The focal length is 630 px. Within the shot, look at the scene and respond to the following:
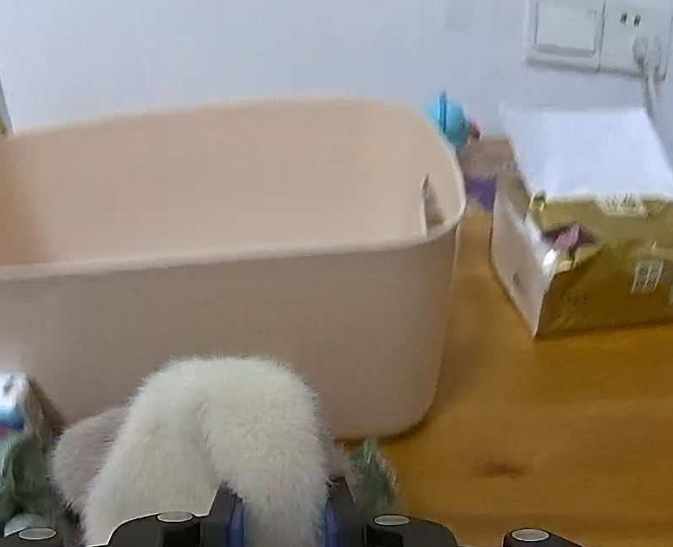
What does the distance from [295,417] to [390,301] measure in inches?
4.60

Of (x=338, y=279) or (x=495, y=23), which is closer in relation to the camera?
(x=338, y=279)

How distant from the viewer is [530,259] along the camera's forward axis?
1.225ft

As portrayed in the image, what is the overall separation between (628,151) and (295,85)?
1.249ft

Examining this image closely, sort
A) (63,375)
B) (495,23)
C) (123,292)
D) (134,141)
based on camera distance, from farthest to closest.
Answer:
(495,23) > (134,141) > (63,375) > (123,292)

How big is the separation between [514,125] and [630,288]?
12.9 centimetres

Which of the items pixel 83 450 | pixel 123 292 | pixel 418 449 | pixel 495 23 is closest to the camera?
pixel 83 450

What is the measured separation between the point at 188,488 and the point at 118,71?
635 mm

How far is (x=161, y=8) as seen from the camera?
626 mm

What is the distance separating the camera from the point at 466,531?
257 millimetres

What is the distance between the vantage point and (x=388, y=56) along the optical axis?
0.651 meters

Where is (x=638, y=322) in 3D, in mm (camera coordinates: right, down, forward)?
(197, 27, 378)

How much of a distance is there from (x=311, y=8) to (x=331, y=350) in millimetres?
484

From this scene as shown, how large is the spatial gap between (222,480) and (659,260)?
1.047ft

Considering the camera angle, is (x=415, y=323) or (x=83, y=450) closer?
(x=83, y=450)

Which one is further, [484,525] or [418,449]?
[418,449]

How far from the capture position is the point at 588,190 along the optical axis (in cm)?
38.8

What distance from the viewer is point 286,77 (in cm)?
66.7

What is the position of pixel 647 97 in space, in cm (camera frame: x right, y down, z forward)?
(36.2, -21.2, 65.5)

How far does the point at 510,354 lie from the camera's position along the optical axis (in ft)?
1.188

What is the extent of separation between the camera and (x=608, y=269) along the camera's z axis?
350 millimetres

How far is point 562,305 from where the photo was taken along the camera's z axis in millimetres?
361

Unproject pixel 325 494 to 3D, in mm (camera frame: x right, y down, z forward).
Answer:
(-2, 46, 125)
